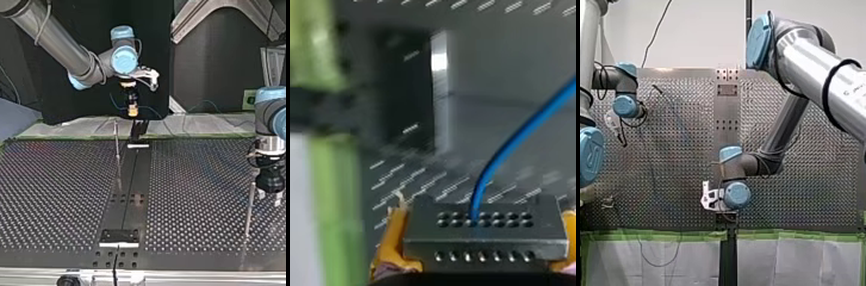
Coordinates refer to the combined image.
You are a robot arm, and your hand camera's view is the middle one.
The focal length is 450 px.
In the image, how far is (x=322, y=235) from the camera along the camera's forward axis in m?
0.46

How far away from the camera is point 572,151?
327mm

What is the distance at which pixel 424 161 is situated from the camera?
0.38 m

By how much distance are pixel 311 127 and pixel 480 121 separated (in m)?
0.16

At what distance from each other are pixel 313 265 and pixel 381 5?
0.27 meters

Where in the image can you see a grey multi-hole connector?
[486, 231]

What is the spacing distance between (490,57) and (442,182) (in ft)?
0.37

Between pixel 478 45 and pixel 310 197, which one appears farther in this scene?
pixel 310 197

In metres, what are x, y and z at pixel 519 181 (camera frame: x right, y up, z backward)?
(0.068, -0.030, -0.352)

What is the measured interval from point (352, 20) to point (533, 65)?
14.8 centimetres

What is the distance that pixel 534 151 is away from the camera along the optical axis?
1.113 feet

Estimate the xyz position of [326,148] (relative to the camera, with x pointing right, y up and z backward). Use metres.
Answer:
(-0.095, -0.005, -0.420)

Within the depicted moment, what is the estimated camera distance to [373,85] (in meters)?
0.38

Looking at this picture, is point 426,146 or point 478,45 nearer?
point 478,45

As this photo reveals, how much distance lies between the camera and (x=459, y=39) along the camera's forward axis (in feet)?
1.11

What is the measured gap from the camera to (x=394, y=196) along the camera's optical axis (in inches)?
16.00

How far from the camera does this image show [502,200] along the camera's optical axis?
363 millimetres

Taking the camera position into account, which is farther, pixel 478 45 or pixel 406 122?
pixel 406 122
